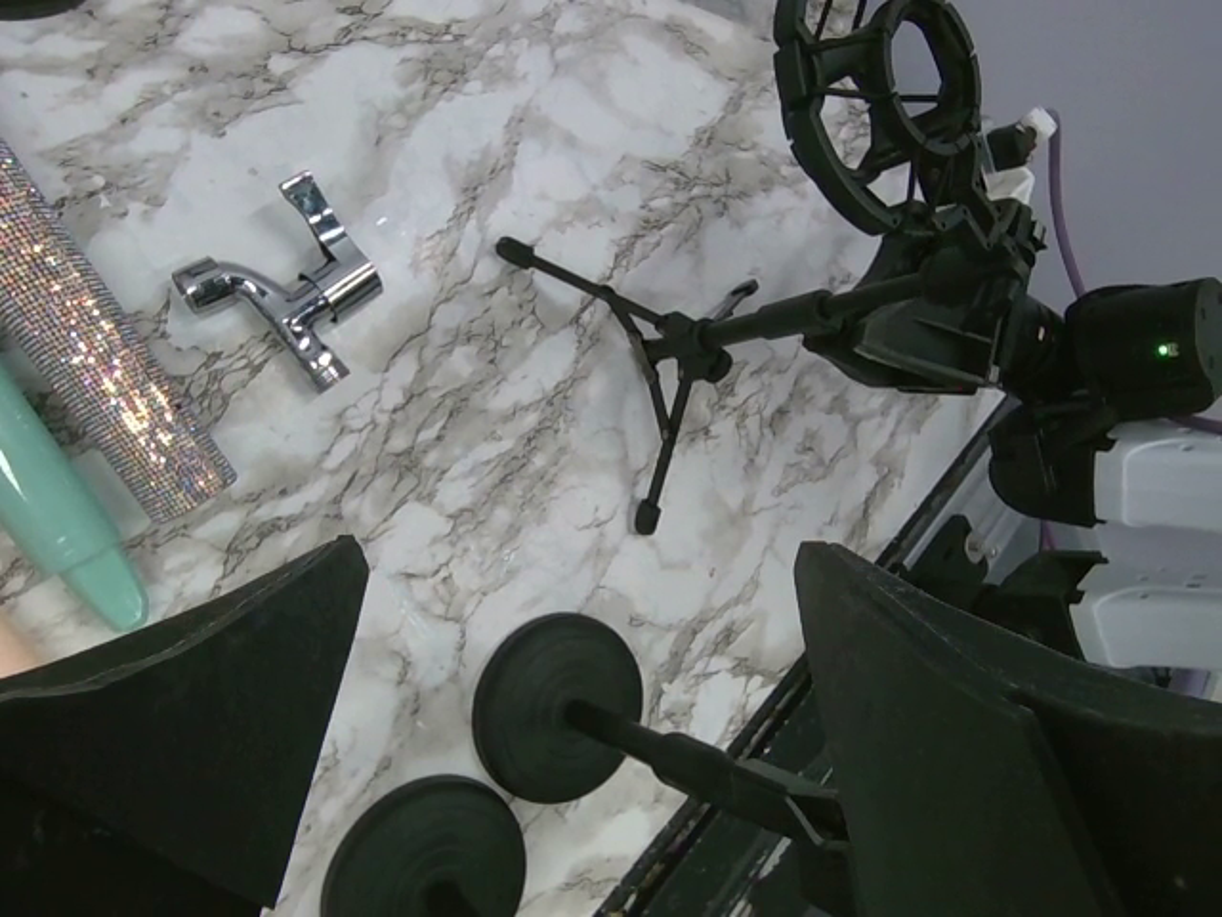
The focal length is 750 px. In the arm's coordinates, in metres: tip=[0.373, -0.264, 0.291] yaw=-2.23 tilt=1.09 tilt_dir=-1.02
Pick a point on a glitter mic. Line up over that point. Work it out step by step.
Glitter mic: at (62, 314)
Going straight down, the gripper lands at: (302, 552)
Error right in the image: about -0.101 m
Error up in the image: about 0.093 m
Image right, in the arm's axes = (cos(yaw), sin(yaw)) = (cos(-2.23), sin(-2.23)) = (-0.612, -0.790)
Image up, in the arm's axes = (-sin(yaw), cos(yaw)) = (0.790, -0.612)
Move = error right * image right + error up * image up = -0.101 * (-0.612, -0.790) + 0.093 * (0.790, -0.612) = (0.135, 0.023) m
Goal = tip + move = (0.373, -0.264) + (0.135, 0.023) = (0.508, -0.241) m
Length of the move = sqrt(0.135^2 + 0.023^2) = 0.137 m
Lined up to begin with (within 0.02 m)? 0.137 >= 0.02, so no
